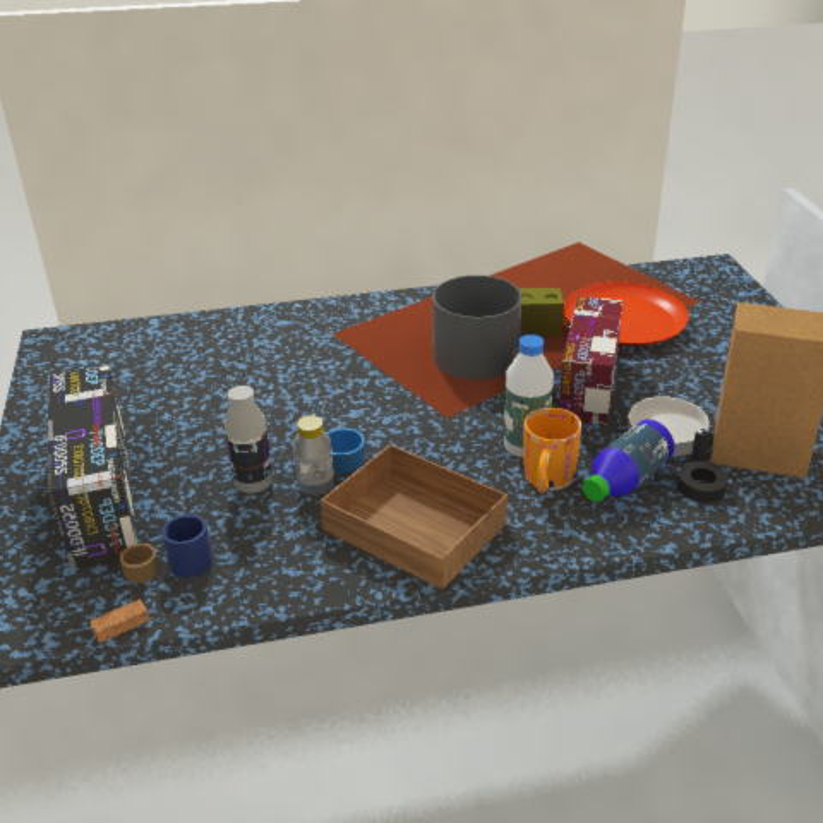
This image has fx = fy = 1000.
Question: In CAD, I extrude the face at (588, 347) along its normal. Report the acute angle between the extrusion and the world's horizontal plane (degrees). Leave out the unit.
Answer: 90

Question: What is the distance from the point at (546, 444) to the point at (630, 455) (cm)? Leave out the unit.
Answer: 10.4

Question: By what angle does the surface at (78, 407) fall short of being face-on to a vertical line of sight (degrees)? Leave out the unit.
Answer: 0

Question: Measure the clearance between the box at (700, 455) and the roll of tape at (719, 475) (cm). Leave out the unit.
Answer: 1.1

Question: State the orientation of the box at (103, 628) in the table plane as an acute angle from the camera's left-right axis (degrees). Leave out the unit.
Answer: 33

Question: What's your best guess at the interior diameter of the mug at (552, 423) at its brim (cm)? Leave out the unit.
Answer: 6.6

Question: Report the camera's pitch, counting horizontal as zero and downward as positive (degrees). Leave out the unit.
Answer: 35

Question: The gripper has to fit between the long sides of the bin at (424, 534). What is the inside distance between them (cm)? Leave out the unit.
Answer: 12.8

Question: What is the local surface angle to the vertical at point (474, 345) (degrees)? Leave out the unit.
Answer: 0

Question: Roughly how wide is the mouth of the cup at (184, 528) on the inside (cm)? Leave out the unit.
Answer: 4.1

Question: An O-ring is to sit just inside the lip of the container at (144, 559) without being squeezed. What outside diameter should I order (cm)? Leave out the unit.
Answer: 3.2

